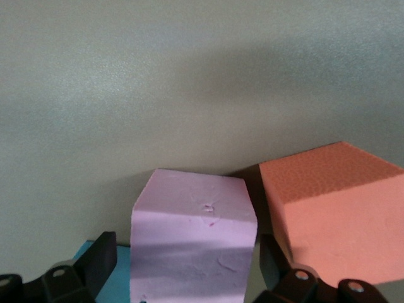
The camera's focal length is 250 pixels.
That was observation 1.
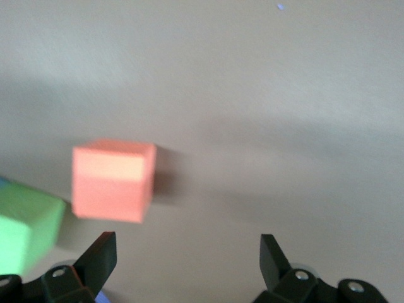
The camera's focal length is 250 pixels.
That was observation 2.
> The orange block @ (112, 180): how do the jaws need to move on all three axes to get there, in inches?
left: 2.7 in, up: 1.4 in and forward: 2.0 in
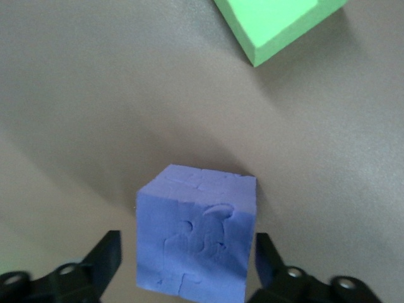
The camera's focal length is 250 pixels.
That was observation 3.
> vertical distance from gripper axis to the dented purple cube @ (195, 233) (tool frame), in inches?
up: 1.0 in
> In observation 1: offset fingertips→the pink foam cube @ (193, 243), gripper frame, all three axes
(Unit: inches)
right: 0.2 in, up: 0.8 in and back: 1.5 in
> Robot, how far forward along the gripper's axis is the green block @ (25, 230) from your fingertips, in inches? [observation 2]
2.2 in
